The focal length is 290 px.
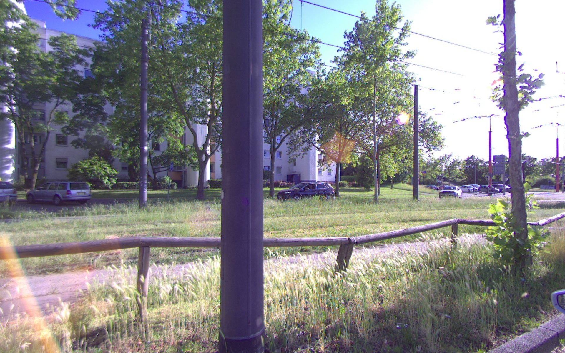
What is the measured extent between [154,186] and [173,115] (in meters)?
7.80

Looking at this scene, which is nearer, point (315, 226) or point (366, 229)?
point (366, 229)

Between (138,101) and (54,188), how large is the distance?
10042mm

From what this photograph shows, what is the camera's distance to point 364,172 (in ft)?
166

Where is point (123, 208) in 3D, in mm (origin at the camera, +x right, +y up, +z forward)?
(-5659, -997, 10162)

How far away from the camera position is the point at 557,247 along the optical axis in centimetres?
518

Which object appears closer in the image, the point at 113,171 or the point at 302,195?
the point at 302,195

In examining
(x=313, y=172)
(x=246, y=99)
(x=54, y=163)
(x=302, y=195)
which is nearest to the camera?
(x=246, y=99)

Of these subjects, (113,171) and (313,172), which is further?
(313,172)

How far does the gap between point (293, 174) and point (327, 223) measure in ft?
142

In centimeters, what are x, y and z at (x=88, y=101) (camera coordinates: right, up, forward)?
(-1760, 670, 2601)

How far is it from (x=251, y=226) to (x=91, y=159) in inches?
1309

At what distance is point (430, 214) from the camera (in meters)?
11.8

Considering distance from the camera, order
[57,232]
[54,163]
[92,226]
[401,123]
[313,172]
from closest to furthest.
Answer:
[57,232] → [92,226] → [401,123] → [54,163] → [313,172]

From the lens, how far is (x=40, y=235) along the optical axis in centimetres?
653

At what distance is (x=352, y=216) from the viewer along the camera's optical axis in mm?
10405

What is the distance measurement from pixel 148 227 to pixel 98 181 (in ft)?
115

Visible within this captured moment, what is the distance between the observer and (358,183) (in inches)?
2290

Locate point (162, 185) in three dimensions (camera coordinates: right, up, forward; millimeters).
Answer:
(-15634, -837, 37032)

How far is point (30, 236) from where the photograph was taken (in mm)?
6466

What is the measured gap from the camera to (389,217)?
34.9ft

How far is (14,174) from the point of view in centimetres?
3104

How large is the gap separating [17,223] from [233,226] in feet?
21.0
